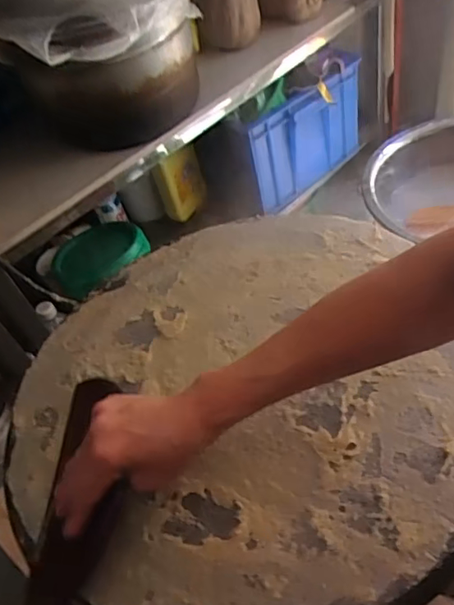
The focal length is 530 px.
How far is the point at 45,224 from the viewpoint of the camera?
83.3 centimetres

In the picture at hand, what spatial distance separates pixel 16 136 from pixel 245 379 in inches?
33.06

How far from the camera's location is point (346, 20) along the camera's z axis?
46.09 inches

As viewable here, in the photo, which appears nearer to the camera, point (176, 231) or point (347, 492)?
point (347, 492)

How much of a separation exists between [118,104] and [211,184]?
429 millimetres

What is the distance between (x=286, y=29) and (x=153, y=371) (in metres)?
0.851

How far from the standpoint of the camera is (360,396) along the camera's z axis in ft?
1.528

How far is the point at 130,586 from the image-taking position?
401mm

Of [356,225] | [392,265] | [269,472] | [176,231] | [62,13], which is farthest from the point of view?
[176,231]

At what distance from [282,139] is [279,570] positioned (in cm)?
96.5

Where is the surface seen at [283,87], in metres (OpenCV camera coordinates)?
(0.121, -0.436, 1.126)

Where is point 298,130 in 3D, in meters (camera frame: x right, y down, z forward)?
(0.161, -0.373, 1.194)

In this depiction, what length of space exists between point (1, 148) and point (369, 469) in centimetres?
93.6

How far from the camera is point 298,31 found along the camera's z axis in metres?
1.117

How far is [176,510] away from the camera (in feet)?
1.413

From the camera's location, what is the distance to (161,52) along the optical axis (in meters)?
0.841

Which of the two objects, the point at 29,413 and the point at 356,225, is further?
the point at 356,225

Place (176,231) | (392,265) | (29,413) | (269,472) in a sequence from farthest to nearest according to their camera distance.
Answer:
(176,231)
(29,413)
(269,472)
(392,265)

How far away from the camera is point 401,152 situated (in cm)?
87.9

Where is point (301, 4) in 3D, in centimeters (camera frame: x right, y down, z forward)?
(15.8, -60.5, 113.8)

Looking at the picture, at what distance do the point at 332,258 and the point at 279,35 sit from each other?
0.691 m

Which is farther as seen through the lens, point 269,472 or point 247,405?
point 269,472

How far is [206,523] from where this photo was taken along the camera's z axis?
41.8 centimetres
